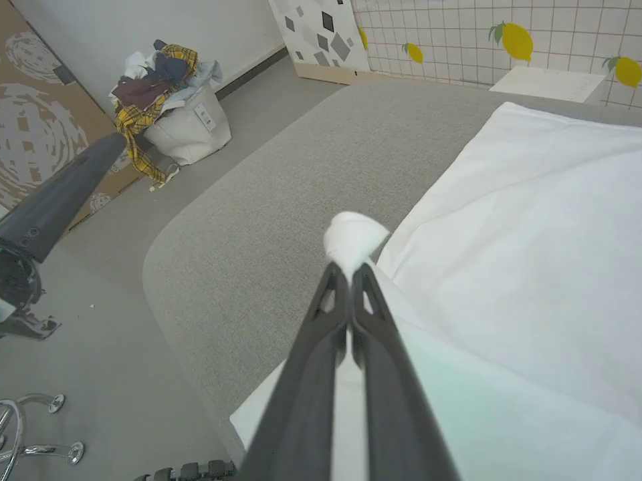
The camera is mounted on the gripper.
Q: Which is more close to camera, the garment seen at (576, 267) or the spot at (562, 23)?
A: Between the garment seen at (576, 267) and the spot at (562, 23), the one more in the foreground is the garment seen at (576, 267).
Q: the depth at the spot at (488, 136)?
A: The distance from the camera to the spot at (488, 136) comes out to 340 mm.
Q: What distance is there between the spot at (441, 232) and the garment seen at (576, 267)?
A: Between the spot at (441, 232) and the garment seen at (576, 267), the distance is 98 mm.
Q: Compared with the spot at (475, 173), is the spot at (573, 240) closer to the camera? (Y/N)
A: Y
